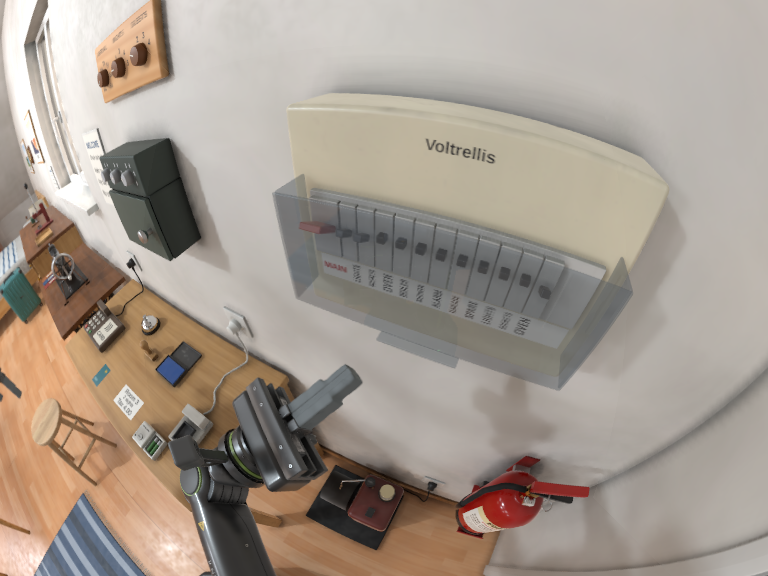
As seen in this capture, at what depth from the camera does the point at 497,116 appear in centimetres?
20.6

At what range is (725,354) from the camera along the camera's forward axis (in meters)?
0.232

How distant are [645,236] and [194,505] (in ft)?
1.559

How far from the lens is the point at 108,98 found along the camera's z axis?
406 millimetres

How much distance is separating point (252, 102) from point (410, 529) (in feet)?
5.096

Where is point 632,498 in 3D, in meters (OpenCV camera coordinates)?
(0.545, 0.462, 0.408)

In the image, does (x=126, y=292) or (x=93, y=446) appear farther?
(x=93, y=446)

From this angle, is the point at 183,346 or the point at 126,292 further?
the point at 126,292

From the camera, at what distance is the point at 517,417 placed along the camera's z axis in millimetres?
514

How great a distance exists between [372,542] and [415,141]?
57.80 inches

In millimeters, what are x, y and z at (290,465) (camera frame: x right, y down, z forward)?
(-82, 156, 233)

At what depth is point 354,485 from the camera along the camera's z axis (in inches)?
42.02

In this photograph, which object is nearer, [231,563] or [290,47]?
[231,563]

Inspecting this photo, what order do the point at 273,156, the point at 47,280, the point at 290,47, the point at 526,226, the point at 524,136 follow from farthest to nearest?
the point at 47,280
the point at 273,156
the point at 290,47
the point at 526,226
the point at 524,136

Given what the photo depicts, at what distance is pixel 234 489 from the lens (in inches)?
10.23

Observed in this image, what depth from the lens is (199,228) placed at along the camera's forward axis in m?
0.572

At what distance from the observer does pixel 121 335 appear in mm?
884

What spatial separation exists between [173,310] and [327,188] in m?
1.051

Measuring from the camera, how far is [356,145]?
0.235 meters

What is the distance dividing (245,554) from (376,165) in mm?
380

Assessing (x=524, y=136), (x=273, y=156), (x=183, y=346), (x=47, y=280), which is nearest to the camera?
(x=524, y=136)

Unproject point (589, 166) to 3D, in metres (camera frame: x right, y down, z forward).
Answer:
(0.139, -0.082, 0.166)

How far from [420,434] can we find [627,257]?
69.2 centimetres
